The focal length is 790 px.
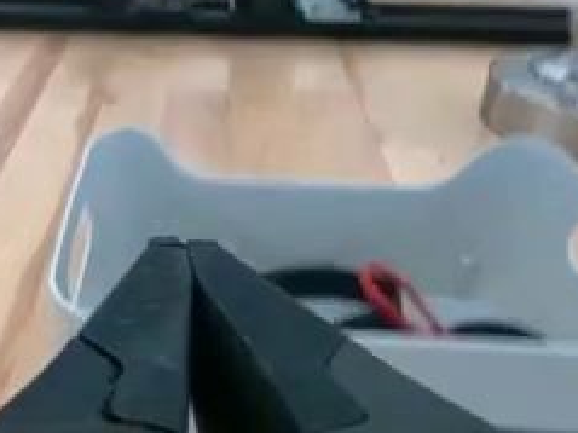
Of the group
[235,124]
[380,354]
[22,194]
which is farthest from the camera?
[235,124]

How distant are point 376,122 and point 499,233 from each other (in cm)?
19.3

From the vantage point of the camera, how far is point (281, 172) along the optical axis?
458 millimetres

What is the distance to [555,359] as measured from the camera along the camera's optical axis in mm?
241

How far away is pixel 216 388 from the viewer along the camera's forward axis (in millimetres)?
86

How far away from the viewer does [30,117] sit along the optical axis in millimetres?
488

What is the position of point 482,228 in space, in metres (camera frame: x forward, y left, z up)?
(0.350, -0.076, -0.004)

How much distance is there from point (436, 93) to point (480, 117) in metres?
0.040

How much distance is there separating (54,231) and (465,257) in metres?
0.189

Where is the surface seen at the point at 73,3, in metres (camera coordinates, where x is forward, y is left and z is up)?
(0.640, 0.182, 0.182)

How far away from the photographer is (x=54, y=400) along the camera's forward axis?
6.2 centimetres

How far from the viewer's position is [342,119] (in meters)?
0.526

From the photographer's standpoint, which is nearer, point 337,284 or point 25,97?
point 337,284

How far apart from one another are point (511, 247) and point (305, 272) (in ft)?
0.267

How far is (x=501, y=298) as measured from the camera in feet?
1.162

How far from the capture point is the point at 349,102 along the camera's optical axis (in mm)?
550

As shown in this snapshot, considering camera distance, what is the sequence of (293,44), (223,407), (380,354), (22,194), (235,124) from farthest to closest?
(293,44) > (235,124) > (22,194) > (380,354) > (223,407)

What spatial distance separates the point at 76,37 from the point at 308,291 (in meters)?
0.372

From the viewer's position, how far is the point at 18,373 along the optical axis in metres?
0.295

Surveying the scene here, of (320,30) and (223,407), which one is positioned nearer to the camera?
(223,407)

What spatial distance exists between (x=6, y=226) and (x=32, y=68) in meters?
0.217

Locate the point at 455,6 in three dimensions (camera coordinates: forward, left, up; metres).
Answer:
(0.705, -0.139, 0.181)

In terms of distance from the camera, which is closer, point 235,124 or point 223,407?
point 223,407
